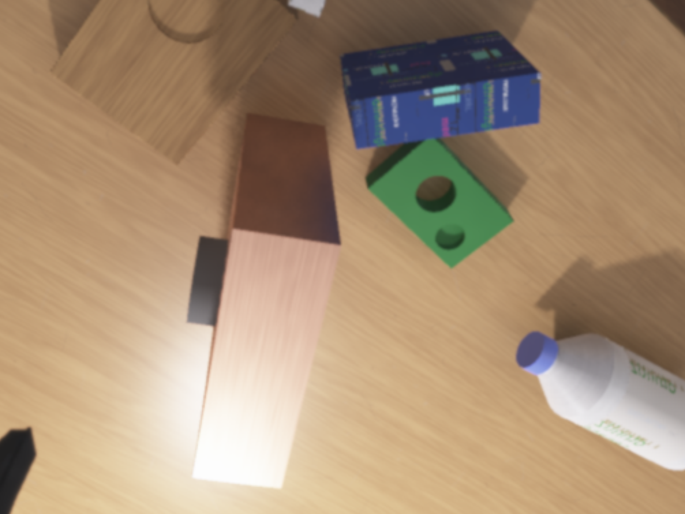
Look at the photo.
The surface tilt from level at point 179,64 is 0 degrees.
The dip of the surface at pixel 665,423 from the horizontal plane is 20 degrees.
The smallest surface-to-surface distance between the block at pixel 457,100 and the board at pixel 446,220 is 2.7 centimeters.
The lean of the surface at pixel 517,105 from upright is 90 degrees.
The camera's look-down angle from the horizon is 59 degrees.
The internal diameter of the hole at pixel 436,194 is 2.8 centimeters.
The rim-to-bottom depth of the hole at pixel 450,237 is 0.7 centimeters.
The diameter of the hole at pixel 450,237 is 2.1 centimeters.
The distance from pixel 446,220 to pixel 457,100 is 13.4 centimeters.
